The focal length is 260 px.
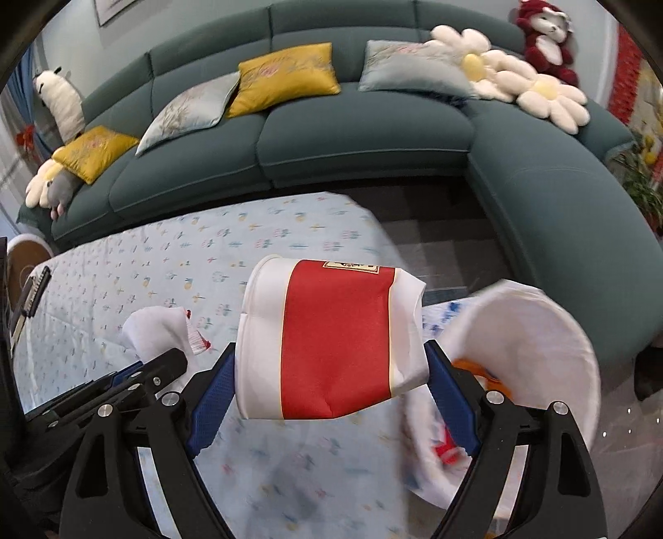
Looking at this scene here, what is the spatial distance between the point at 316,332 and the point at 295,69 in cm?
100.8

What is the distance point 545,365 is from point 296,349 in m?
0.360

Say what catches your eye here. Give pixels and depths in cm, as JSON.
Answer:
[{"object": "red-and-white paper cup", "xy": [331, 336], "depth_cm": 11.1}, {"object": "white-lined bin", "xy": [538, 331], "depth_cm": 25.4}, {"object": "sofa", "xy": [365, 137], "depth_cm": 67.1}]

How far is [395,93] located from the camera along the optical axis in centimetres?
70.9

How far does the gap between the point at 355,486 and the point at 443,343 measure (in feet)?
0.517

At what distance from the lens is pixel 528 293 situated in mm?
234

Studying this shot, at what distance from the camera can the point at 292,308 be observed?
0.115m

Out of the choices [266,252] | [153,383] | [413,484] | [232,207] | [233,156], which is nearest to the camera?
[153,383]

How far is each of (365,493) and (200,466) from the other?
0.171 metres

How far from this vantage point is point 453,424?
0.077 metres

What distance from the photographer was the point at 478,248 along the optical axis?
841 mm

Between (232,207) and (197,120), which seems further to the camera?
(197,120)

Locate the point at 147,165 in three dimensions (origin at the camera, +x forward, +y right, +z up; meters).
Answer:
(0.714, -0.704, 0.430)

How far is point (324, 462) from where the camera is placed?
0.194 metres

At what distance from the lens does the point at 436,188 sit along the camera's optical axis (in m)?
1.025

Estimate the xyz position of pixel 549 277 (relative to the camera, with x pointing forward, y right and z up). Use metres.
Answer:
(0.389, 0.443, 0.003)

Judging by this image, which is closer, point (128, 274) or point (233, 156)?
point (128, 274)

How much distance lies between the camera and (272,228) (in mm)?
364
